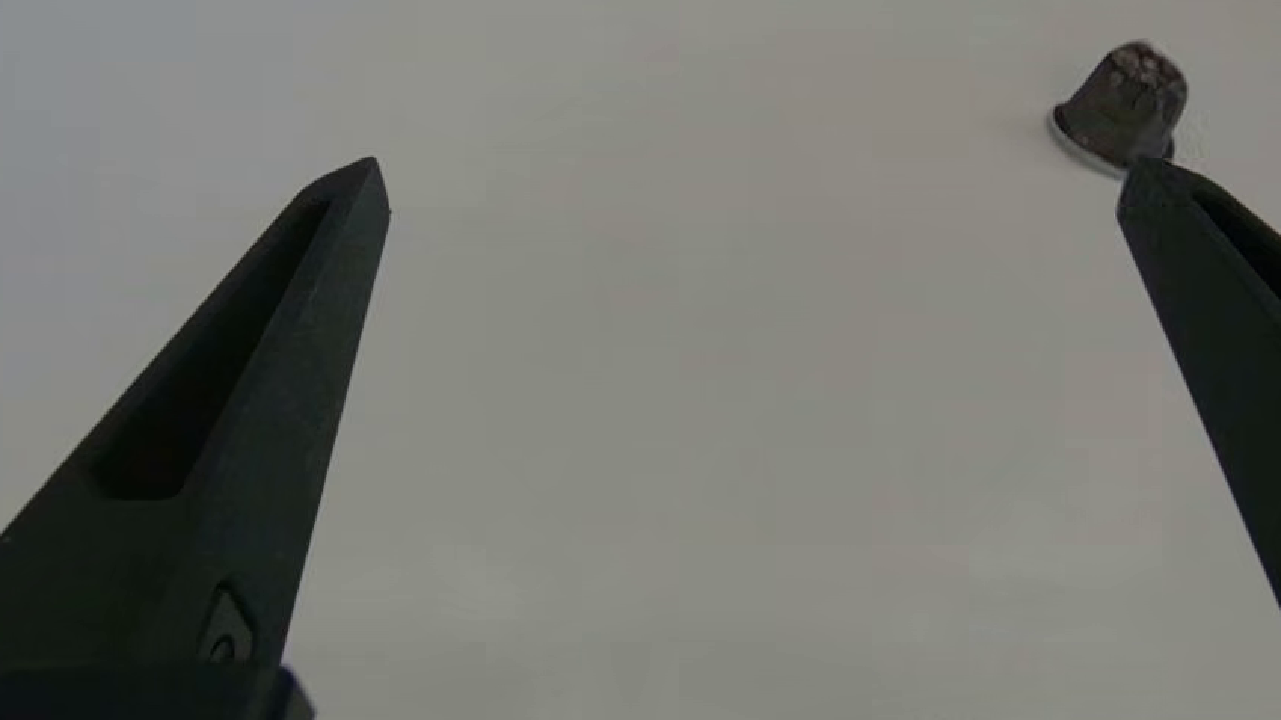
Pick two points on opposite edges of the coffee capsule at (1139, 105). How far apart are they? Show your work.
Physical size ≈ 3.4 cm
Opposite edges: (1085, 160), (1177, 68)
Apparent size = √((1177 − 1085)² + (160 − 68)²) = 130 px
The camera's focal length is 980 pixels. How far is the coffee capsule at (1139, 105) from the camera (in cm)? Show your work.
Distance from the camera = focal length × physical size / apparent size = 980 × 3.4 / 130 = 25.6 cm
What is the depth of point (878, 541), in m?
0.189
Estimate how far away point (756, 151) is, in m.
0.269
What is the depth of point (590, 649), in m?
0.170
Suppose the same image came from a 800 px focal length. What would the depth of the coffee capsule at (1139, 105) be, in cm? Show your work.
Distance from the camera = focal length × physical size / apparent size = 800 × 3.4 / 130 = 20.9 cm
